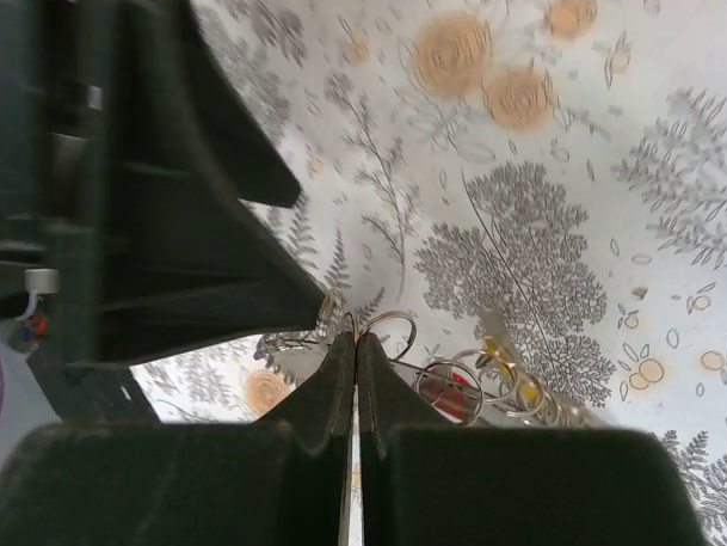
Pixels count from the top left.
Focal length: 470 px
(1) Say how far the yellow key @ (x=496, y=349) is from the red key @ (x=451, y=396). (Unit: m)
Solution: About 0.036 meters, straight-line.
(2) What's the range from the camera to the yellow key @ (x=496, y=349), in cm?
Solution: Around 24.6 centimeters.
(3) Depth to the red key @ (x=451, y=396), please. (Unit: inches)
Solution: Somewhere near 10.1 inches.
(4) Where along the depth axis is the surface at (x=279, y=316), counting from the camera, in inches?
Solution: Approximately 6.3 inches.
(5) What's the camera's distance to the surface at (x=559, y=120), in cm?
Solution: Approximately 21.6 centimeters.
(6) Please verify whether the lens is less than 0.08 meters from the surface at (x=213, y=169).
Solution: no
